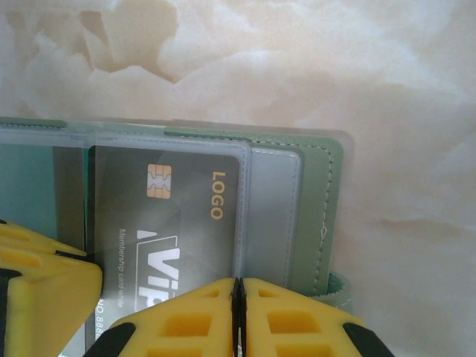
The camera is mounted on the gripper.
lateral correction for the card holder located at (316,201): right
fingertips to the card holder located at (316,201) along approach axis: 7 millimeters
